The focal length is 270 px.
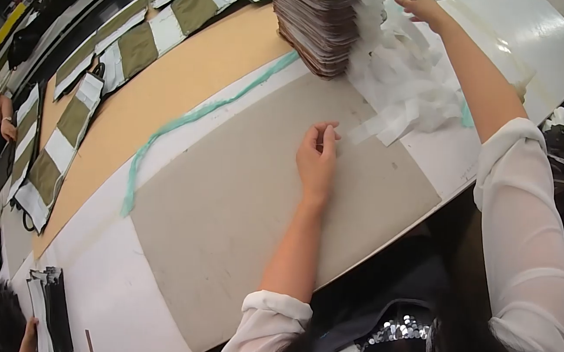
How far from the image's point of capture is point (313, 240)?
1.319 ft

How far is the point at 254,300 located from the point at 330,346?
138mm

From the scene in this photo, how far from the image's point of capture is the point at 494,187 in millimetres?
225

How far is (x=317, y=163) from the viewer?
16.17 inches

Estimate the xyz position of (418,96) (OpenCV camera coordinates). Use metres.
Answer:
(0.253, -0.158, 0.445)

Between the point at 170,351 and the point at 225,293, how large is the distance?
0.595 feet

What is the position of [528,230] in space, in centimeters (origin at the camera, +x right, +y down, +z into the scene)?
(22.5, 4.4, 16.4)

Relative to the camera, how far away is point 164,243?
0.482 m

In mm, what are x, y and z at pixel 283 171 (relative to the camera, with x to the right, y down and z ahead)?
(2, -8, 487)

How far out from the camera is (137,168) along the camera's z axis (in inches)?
21.31

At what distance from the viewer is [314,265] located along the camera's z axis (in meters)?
0.399

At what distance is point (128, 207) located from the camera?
0.516 metres

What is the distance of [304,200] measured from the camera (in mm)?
411

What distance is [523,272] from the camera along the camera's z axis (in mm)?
157
